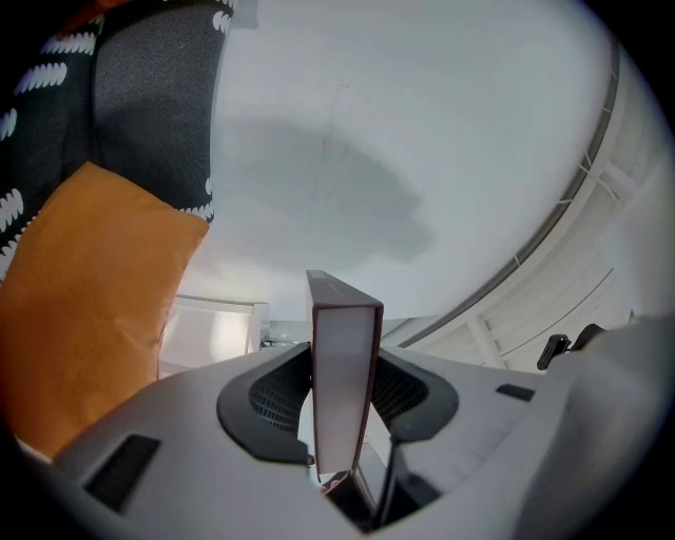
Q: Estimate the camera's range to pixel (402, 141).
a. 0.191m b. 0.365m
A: b
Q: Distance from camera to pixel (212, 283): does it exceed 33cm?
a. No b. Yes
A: b
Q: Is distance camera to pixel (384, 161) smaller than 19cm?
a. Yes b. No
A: b
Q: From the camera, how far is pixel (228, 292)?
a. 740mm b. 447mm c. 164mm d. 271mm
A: a
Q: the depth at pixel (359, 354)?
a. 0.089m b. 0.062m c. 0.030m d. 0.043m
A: a
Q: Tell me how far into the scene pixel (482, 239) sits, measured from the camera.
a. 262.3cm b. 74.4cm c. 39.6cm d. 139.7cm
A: b
